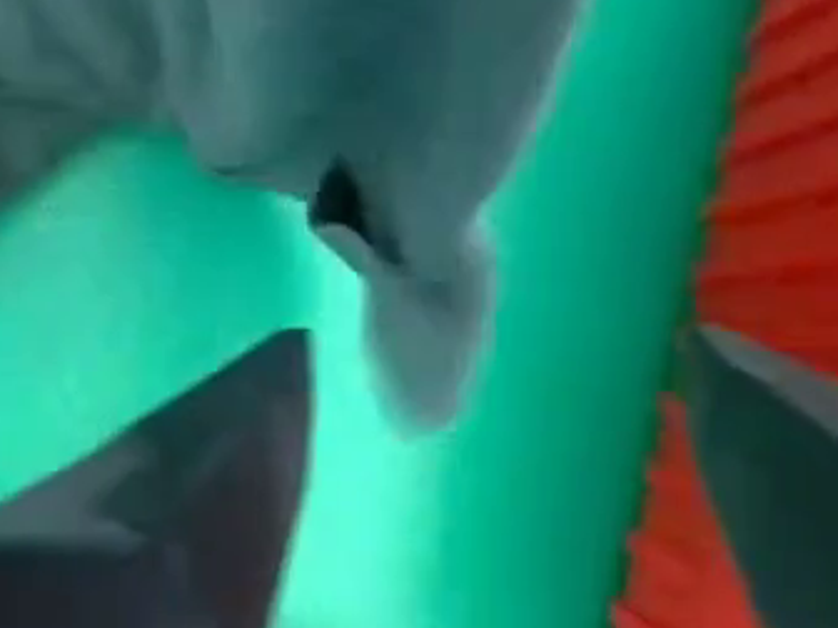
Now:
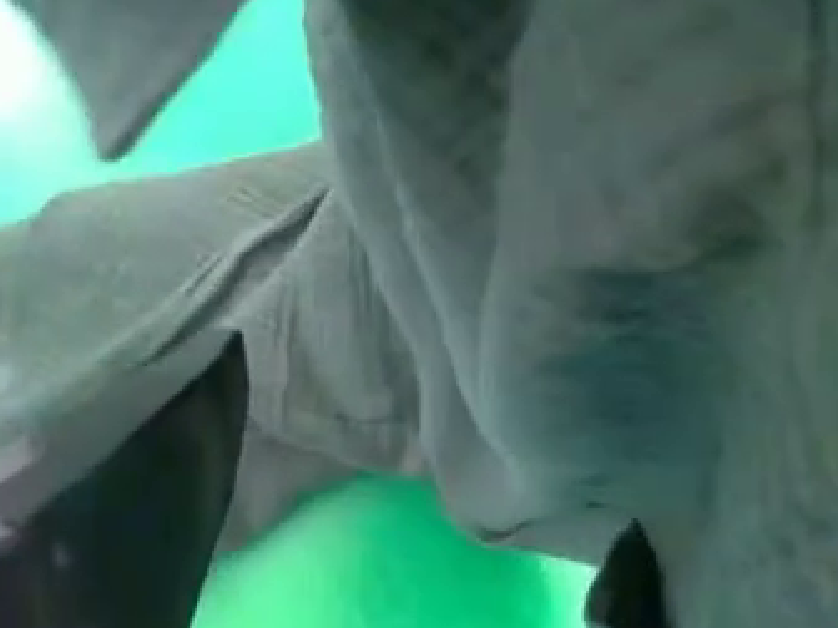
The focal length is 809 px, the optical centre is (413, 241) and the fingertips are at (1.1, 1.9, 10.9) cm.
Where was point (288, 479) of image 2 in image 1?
[44, 133]
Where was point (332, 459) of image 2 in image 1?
[82, 112]
